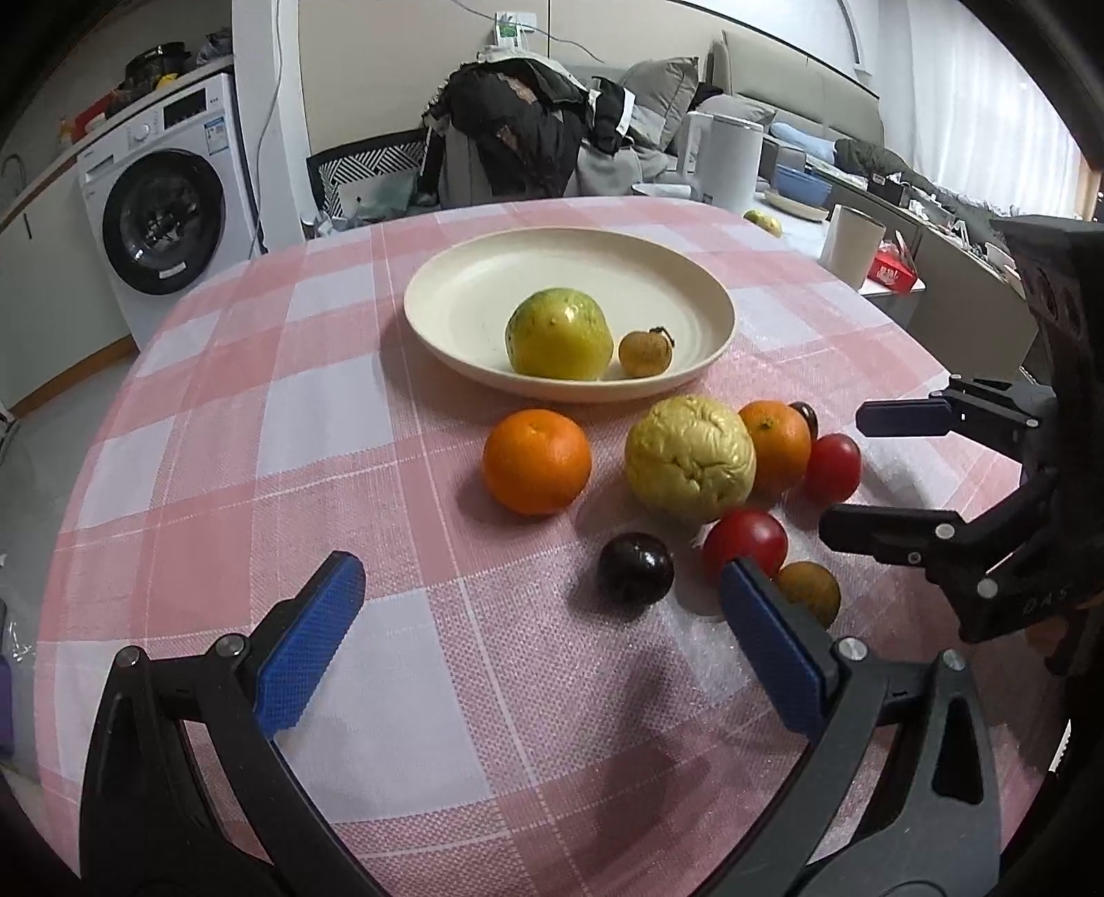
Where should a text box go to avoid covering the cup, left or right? Left
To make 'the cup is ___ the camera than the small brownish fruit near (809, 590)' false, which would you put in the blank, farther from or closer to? Closer to
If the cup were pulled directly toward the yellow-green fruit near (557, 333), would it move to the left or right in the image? Left
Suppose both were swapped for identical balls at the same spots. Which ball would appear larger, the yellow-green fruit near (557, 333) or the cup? The yellow-green fruit
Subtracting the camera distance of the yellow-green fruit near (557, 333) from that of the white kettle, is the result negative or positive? Positive
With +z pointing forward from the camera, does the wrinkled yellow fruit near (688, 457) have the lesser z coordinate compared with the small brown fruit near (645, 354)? Yes
